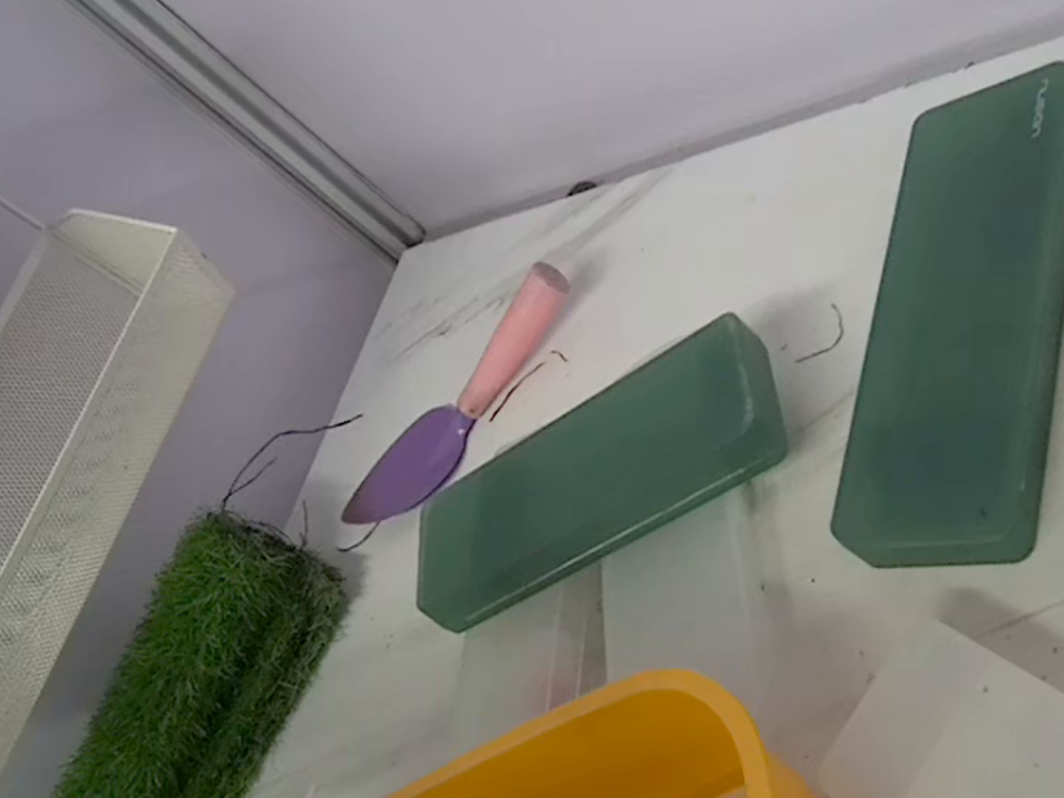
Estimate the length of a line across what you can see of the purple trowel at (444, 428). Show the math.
Actual size ≈ 19.9 cm
Endpoints: (371, 522), (565, 278)
Apparent size = sqrt((565 - 371)^2 + (522 - 278)^2) = 312 px
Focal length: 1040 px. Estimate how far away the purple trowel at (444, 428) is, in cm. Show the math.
Distance from the camera = focal length * actual size / apparent size = 1040 * 19.9 / 312 = 66.3 cm
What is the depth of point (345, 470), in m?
0.766
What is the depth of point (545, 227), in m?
0.706
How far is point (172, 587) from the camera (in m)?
0.677
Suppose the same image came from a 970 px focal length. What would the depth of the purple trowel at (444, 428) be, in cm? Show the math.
Distance from the camera = focal length * actual size / apparent size = 970 * 19.9 / 312 = 61.9 cm
